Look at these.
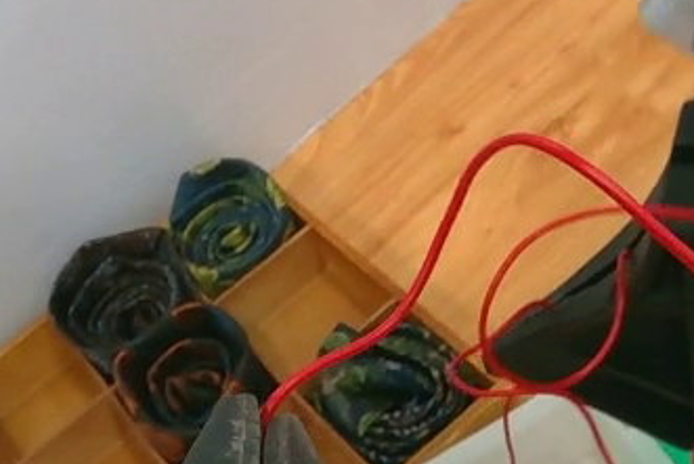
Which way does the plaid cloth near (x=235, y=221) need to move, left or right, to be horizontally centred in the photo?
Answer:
right
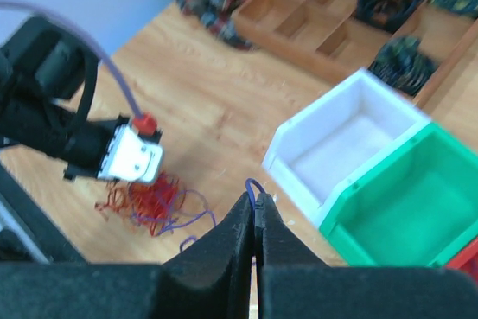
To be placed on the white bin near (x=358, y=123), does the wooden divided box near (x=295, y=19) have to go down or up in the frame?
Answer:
down
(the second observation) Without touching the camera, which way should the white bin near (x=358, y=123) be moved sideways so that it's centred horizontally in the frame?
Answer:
left
